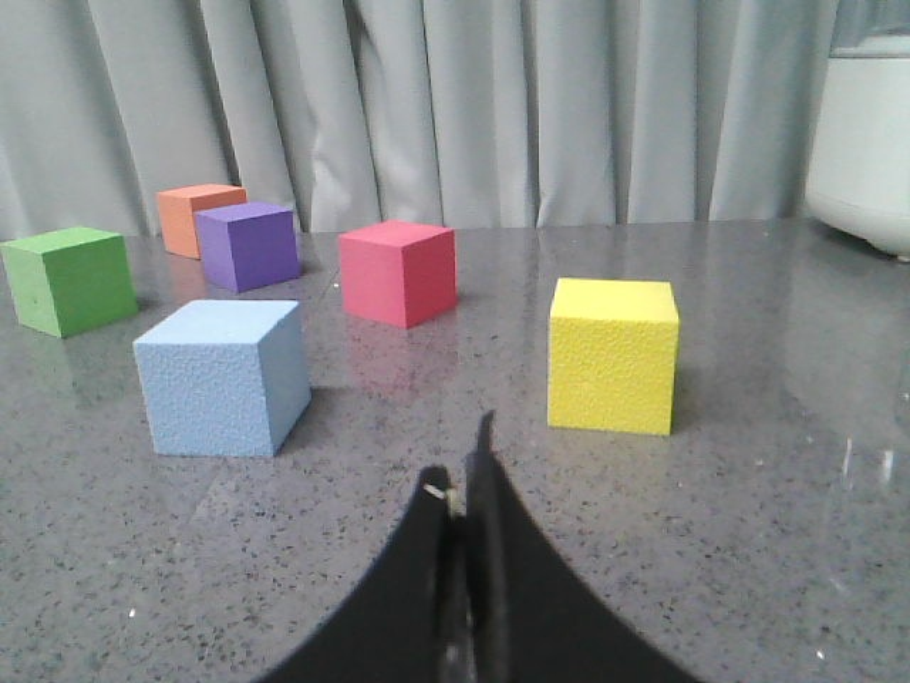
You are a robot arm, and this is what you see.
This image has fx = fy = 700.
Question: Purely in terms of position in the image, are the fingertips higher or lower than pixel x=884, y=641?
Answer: Higher.

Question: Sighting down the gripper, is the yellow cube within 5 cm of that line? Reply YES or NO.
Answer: NO.

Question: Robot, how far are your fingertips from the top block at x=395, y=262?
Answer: Approx. 37.1 cm.

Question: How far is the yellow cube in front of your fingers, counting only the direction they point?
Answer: Approx. 21.1 cm.

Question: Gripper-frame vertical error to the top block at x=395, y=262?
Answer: Down 5.7 cm.

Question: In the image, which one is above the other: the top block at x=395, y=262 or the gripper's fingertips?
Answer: The top block at x=395, y=262.

